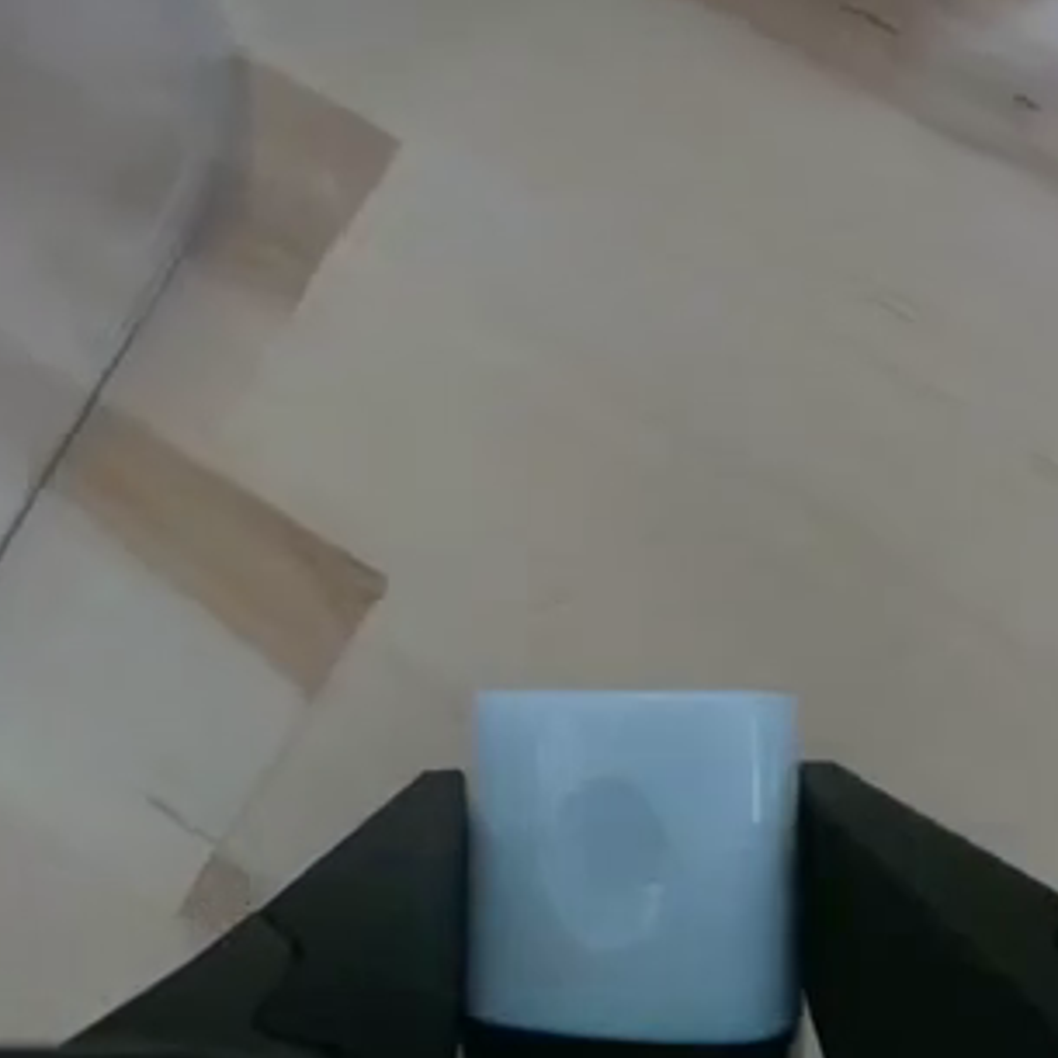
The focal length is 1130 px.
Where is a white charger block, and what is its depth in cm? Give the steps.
Location: (633, 841)
Endpoints: (633, 695), (633, 1042)
Size in pixels = 1042 - 695 = 347 px
Real size ~ 2.8 cm
Depth = focal length * real size / size in pixels = 1130 * 2.8 / 347 = 9.1 cm
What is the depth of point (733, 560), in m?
0.126
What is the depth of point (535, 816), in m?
0.094
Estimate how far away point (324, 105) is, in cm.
13.3
